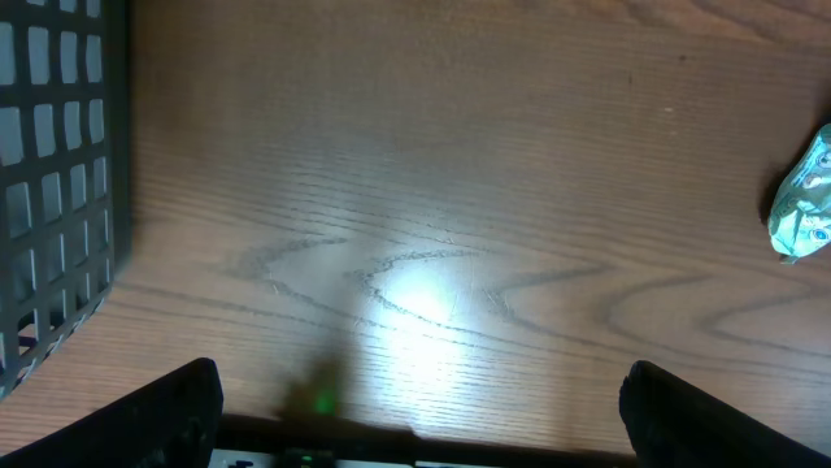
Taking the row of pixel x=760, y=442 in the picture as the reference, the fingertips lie above it.
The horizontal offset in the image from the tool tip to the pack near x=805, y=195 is 28.7 cm to the right.
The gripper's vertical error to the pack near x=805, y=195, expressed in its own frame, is 3.8 cm down.
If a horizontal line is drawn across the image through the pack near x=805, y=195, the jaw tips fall below it.
